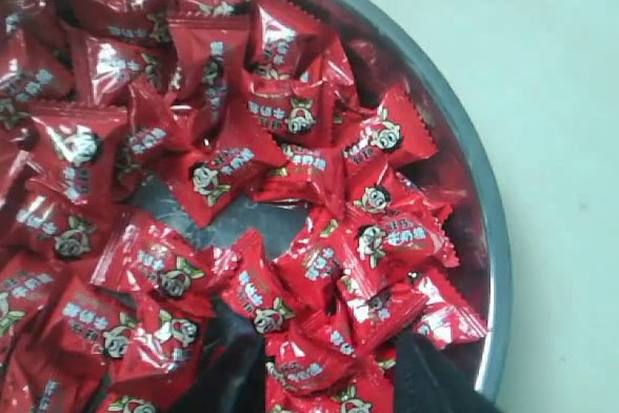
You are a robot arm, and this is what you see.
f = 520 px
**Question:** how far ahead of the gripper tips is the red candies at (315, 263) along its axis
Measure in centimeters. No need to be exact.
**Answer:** 7 cm

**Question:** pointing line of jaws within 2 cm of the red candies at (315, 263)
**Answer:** yes

